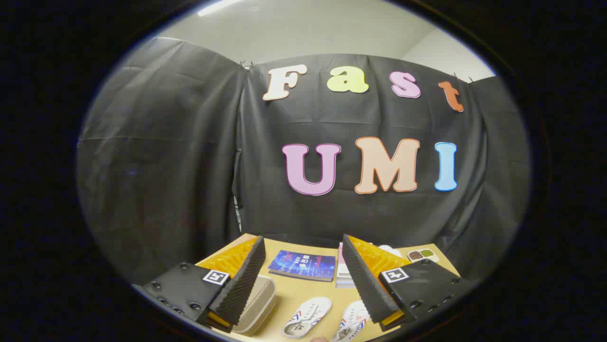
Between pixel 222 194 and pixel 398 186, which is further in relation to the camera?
pixel 222 194

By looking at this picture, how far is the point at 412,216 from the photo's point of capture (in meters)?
0.707

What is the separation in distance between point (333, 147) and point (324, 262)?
65.5 centimetres

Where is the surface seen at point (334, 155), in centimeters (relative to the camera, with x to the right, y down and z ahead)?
(14.6, -13.4, 81.9)

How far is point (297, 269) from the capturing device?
0.515m

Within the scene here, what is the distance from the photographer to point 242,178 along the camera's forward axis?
94.0 cm

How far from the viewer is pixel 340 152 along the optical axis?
0.809 m

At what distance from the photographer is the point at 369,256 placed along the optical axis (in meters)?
0.098

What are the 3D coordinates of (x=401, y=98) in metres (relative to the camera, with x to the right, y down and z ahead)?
(0.564, -0.540, 0.692)

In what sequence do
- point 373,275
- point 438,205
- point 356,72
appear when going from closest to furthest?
point 373,275
point 438,205
point 356,72

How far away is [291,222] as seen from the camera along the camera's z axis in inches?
36.11

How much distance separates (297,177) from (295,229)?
36.5 centimetres

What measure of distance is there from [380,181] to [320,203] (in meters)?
0.355

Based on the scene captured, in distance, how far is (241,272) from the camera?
0.075 m

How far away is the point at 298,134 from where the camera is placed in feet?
2.839

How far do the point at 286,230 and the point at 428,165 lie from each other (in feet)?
3.167

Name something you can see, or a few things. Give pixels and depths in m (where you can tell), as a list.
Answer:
- beige storage box (258, 304)
- blue book (302, 265): 0.541 m
- tan table (303, 289): 0.422 m
- small white dish (422, 255): 0.506 m

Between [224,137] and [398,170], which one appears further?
[224,137]
